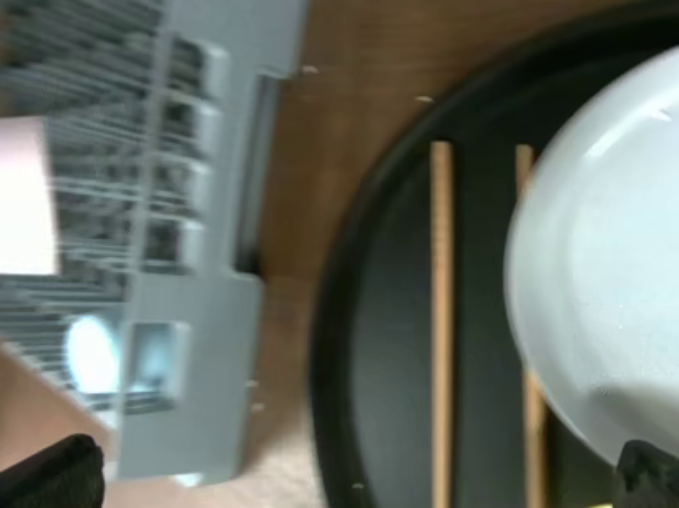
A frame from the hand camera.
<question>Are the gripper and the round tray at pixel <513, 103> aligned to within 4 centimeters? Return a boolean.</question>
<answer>false</answer>
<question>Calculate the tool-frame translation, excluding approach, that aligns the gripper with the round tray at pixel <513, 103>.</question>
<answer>right 0.083 meters, up 0.031 meters</answer>
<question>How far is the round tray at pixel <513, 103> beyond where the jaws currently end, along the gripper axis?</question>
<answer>0.229 meters</answer>
